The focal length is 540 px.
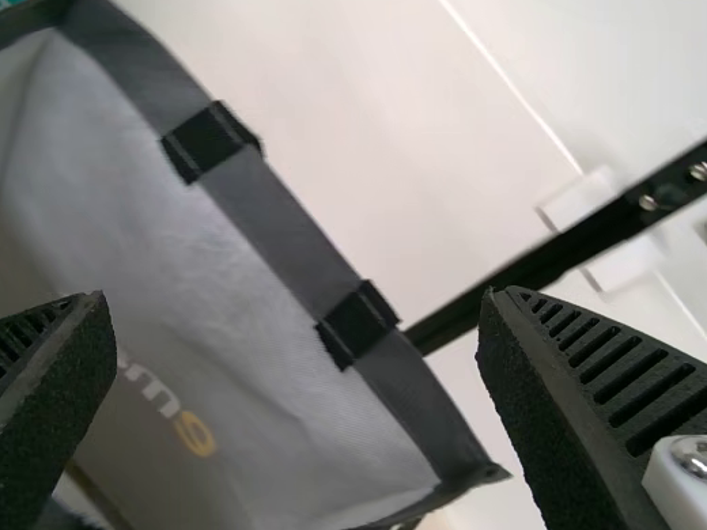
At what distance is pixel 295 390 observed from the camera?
0.275m

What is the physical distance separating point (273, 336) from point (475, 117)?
0.353 m

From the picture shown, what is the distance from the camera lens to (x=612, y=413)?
0.076 meters

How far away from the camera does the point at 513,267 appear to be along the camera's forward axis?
54.8 centimetres

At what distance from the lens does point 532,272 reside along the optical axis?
53.6 cm

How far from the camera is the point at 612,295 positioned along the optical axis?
0.503 meters

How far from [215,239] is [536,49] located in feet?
1.532

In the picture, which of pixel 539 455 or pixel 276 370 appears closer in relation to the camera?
pixel 539 455

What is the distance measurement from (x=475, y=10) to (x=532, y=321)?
1.887 ft

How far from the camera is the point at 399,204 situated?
0.609 m

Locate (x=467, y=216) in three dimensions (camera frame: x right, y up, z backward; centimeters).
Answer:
(11.9, 5.0, -56.5)

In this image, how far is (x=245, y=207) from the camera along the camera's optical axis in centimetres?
24.6

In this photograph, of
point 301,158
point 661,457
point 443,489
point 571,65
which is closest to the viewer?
point 661,457

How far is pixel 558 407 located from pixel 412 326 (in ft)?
1.892

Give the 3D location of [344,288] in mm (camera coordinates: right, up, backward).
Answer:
(-4, -11, -247)

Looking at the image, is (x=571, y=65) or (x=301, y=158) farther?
(x=301, y=158)

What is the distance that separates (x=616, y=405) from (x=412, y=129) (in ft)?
1.689

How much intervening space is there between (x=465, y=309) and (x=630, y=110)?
0.869 feet

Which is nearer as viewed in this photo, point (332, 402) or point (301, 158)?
point (332, 402)

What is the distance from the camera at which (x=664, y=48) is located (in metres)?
0.522

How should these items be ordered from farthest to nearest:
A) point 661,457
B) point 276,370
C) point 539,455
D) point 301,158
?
point 301,158
point 276,370
point 539,455
point 661,457

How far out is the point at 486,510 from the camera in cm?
67.7

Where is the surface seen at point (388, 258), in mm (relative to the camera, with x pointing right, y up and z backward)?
(41, 7, -644)
